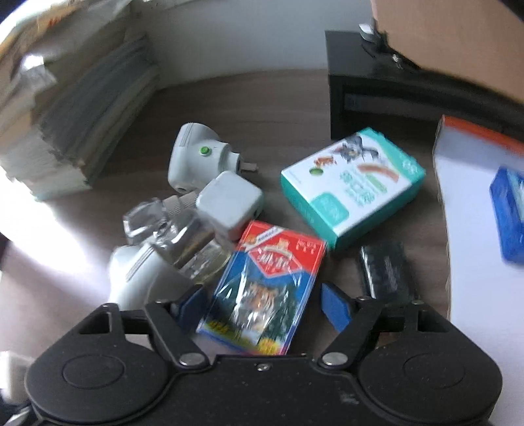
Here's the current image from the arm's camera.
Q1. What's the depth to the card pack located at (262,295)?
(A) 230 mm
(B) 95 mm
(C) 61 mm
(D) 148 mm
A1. D

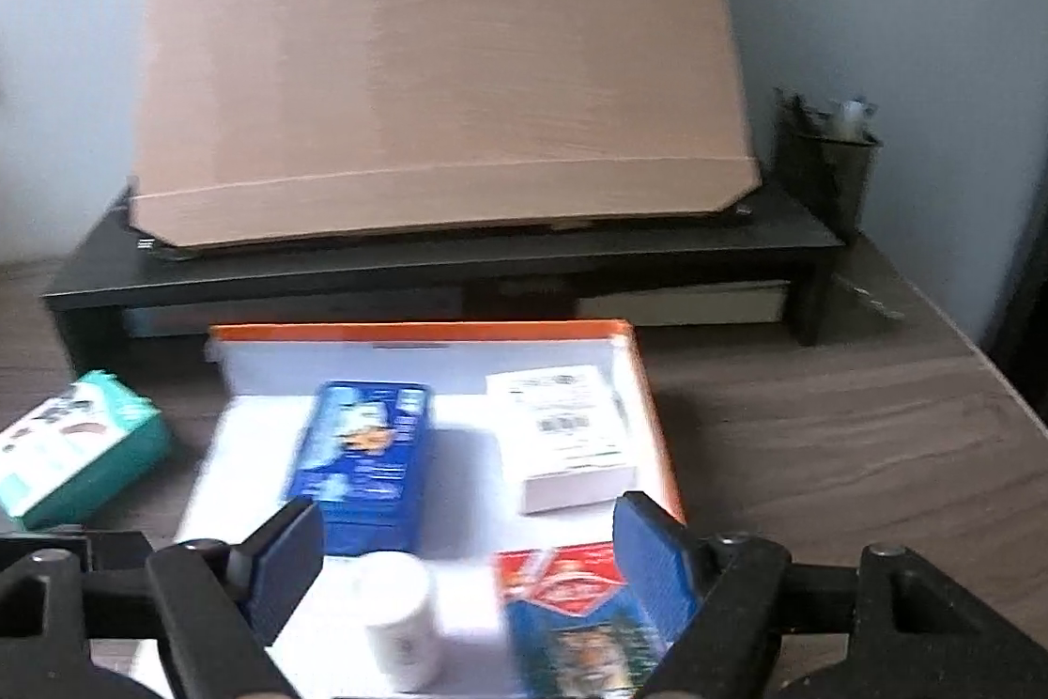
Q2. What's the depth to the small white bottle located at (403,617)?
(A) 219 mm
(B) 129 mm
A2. A

